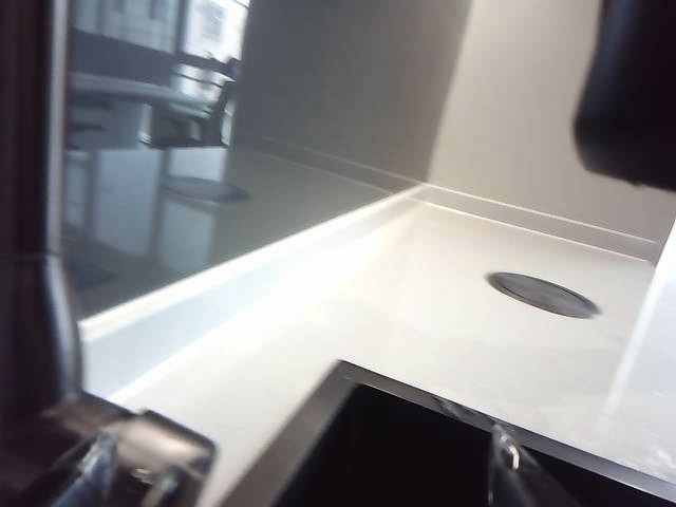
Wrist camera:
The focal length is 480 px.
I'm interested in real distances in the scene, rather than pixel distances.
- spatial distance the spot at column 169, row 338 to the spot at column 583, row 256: 97.3 centimeters.
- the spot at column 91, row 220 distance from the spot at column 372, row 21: 48.0 centimeters.
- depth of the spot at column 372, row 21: 63.5 centimeters.
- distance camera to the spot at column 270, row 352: 41.9 centimeters.
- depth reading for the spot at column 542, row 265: 91.9 centimeters.
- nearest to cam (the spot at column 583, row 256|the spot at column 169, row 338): The spot at column 169, row 338.
